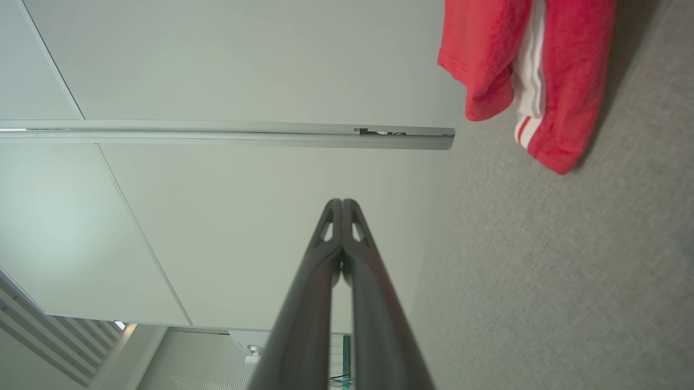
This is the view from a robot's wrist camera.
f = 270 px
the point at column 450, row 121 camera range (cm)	69.3
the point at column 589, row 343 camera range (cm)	15.0
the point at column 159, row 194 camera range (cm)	86.0
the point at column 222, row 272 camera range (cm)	108.5
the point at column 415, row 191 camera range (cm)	82.3
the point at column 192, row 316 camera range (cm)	129.2
